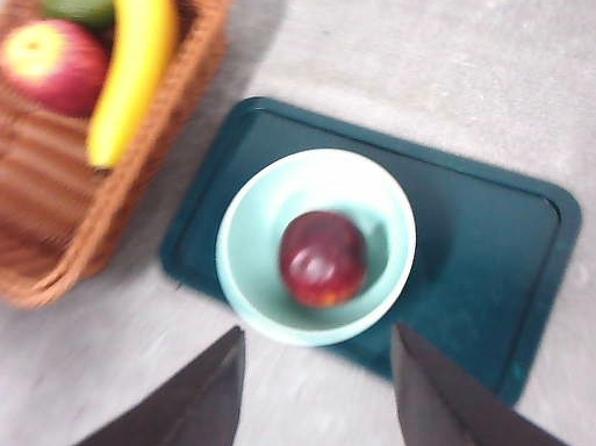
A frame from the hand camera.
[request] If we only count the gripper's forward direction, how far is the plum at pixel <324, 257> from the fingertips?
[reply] Approximately 172 millimeters.
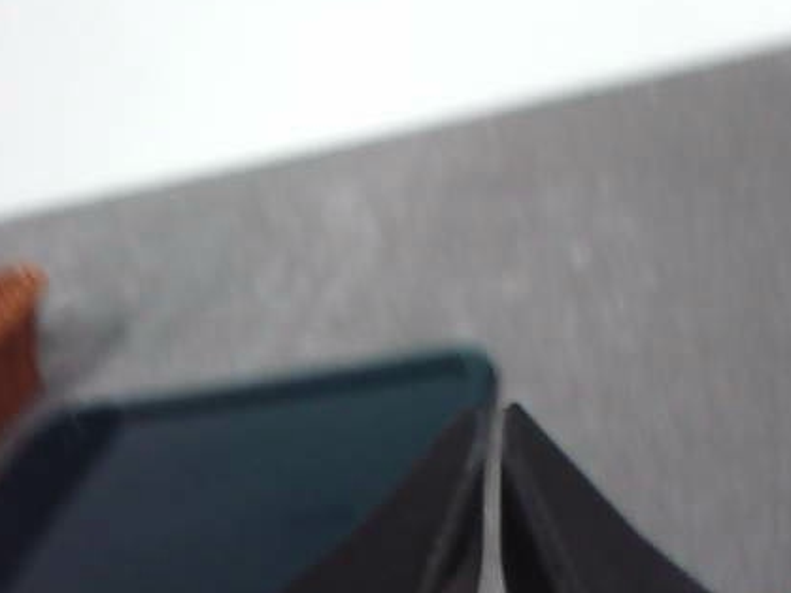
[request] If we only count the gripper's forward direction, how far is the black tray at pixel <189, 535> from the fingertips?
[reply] Approximately 193 millimeters.
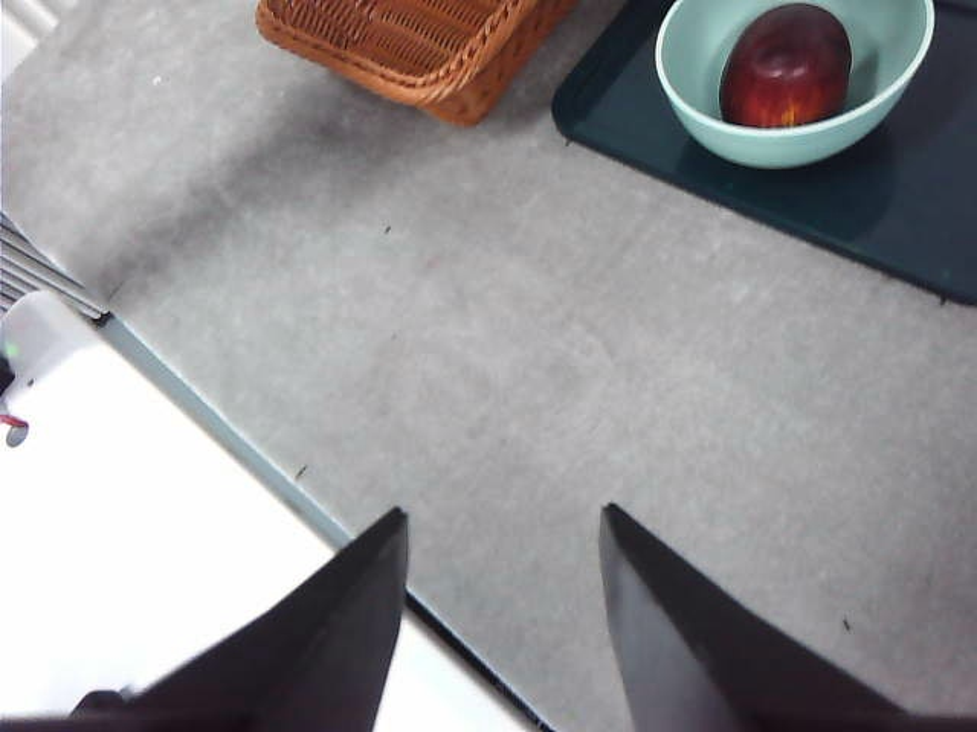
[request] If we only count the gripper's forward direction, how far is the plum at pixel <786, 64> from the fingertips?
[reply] Approximately 235 millimeters.
